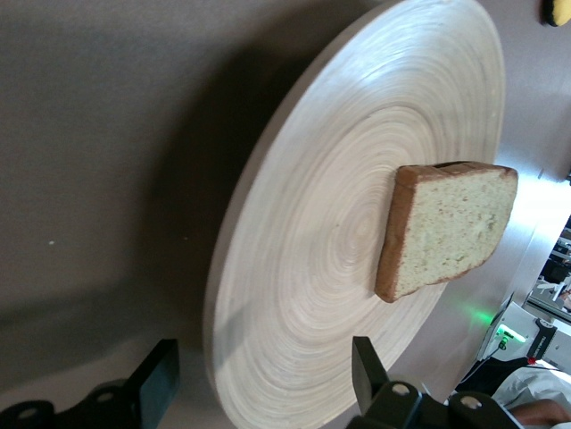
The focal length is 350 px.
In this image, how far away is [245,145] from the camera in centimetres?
17.4

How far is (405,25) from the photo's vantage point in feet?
0.527

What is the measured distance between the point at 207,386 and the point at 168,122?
0.174 meters

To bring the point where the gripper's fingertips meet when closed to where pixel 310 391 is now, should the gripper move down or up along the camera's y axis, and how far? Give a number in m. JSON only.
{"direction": "down", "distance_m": 0.068}

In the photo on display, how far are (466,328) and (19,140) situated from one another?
2.946 feet

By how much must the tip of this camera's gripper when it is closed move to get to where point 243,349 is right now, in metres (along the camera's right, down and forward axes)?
(-0.013, 0.005, 0.012)

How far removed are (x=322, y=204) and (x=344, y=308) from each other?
0.113 meters

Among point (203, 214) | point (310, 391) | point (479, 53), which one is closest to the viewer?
point (203, 214)

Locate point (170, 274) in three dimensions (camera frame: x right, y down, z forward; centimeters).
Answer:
(-5.8, 2.8, 17.2)

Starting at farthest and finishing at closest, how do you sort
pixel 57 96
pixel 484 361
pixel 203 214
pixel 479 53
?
pixel 484 361, pixel 479 53, pixel 203 214, pixel 57 96

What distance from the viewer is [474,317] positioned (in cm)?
82.5

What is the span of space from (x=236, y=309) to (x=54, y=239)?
78mm

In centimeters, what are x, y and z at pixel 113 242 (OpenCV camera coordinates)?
(-7.3, 1.0, 14.4)

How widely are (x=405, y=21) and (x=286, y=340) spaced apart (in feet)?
0.630

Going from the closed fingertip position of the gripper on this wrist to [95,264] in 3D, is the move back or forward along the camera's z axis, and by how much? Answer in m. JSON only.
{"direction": "back", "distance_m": 0.021}

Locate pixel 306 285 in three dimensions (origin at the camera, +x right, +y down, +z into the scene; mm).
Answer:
(12, 45, 232)

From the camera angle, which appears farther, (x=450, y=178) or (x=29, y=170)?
(x=450, y=178)

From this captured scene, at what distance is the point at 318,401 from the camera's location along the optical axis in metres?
0.265

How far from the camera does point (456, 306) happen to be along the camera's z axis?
25.13 inches

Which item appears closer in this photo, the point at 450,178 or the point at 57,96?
the point at 57,96

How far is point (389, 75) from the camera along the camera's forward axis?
0.187 metres

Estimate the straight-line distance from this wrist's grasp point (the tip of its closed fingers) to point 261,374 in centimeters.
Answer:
4.9

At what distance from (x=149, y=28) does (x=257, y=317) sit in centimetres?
14.2

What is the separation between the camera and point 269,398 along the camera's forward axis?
213mm

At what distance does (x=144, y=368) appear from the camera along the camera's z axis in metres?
0.127

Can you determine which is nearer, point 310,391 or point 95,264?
point 95,264

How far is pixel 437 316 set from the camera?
1.879ft
